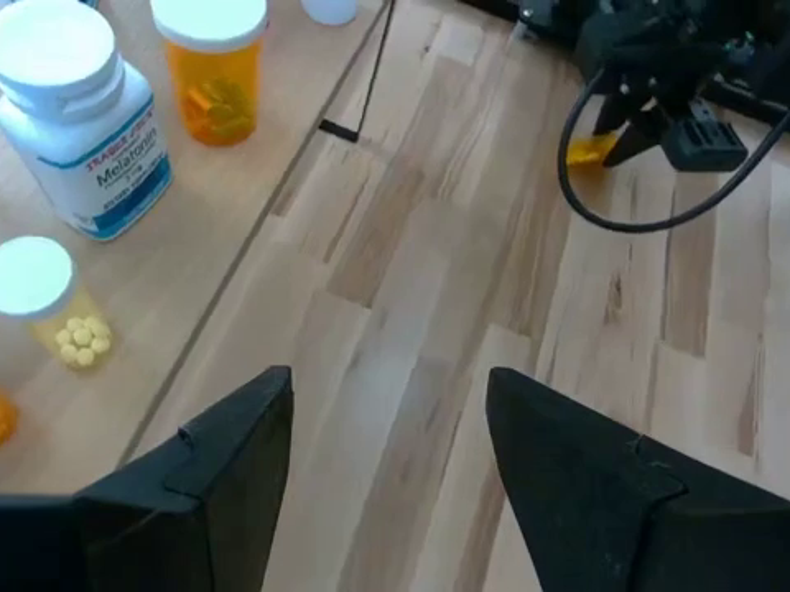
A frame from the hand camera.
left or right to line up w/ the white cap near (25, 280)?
Left
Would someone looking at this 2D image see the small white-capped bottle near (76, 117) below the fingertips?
No
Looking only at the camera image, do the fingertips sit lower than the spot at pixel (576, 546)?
No
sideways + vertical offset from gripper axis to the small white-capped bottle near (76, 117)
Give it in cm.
Left 10.2 centimetres and up 5.3 centimetres
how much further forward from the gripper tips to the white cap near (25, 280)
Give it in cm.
5.6 centimetres
